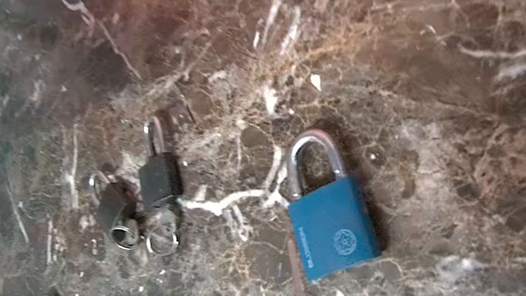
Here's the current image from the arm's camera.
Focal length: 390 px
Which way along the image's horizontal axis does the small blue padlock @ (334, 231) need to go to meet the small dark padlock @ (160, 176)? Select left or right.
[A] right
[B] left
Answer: B
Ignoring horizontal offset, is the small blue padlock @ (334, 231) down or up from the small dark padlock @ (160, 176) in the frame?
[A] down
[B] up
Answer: A
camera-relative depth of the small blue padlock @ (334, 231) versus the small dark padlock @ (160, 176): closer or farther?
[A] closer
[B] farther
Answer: A
